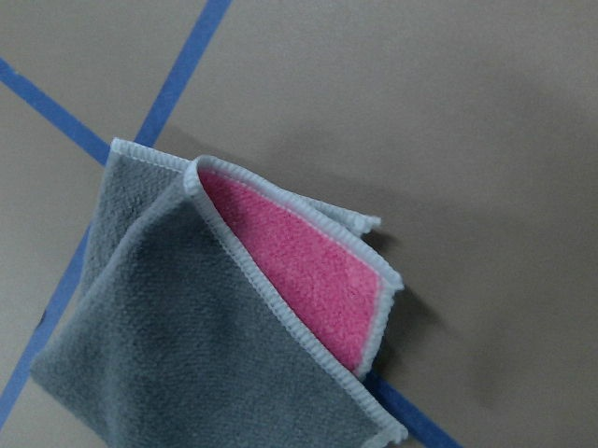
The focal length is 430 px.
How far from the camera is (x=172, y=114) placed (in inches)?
7.35

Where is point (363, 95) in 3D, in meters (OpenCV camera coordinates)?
(0.023, -0.047, 0.158)

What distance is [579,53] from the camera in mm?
134

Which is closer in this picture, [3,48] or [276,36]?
[276,36]

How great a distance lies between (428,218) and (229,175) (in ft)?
0.246

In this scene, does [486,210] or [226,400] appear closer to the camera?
[486,210]

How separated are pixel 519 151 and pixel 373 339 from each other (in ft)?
0.264

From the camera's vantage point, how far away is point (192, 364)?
167 millimetres

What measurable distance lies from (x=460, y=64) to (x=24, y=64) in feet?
0.672

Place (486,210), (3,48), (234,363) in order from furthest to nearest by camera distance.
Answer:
1. (3,48)
2. (234,363)
3. (486,210)

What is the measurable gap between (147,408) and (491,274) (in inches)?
5.40

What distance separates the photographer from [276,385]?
0.165 metres

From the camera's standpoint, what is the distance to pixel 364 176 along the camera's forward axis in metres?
0.160

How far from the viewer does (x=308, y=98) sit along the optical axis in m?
0.165

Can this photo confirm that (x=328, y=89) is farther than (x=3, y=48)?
No

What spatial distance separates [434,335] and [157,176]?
0.126m

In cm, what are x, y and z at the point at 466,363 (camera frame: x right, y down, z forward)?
(5.9, 5.0, 15.2)

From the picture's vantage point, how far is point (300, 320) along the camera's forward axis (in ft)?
0.529

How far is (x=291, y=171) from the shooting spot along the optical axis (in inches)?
6.68

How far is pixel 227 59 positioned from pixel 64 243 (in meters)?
0.122

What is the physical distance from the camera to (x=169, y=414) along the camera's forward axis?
0.168 metres

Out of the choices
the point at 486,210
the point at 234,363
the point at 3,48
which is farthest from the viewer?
the point at 3,48

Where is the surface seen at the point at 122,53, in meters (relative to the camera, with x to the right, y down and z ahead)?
(-0.079, -0.076, 0.193)
